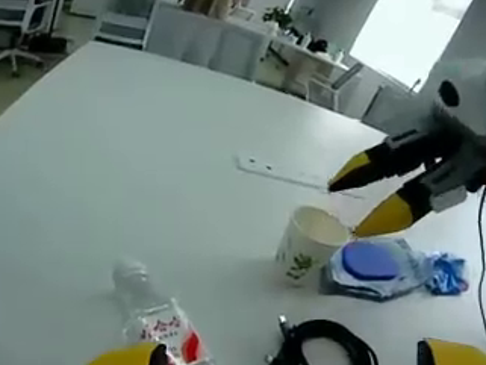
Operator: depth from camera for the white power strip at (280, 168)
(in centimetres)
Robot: 61.7 cm
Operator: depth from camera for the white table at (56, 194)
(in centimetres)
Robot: 31.0 cm
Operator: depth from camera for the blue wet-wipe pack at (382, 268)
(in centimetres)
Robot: 47.6 cm
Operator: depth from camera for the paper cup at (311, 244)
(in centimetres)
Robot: 34.0 cm
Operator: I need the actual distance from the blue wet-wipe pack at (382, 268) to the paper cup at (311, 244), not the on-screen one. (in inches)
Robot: 7.5 in
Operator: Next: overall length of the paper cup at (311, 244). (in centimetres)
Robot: 9.2 cm
